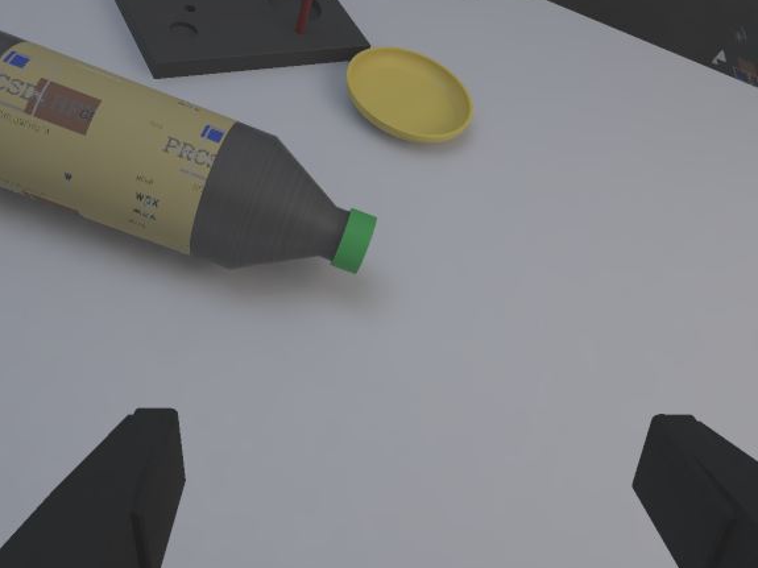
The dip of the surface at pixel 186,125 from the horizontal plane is 2 deg.
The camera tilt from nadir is 40 deg.
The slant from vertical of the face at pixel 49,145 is 36 deg.
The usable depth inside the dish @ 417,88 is 1.1 centimetres.
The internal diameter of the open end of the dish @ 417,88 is 8.5 centimetres.
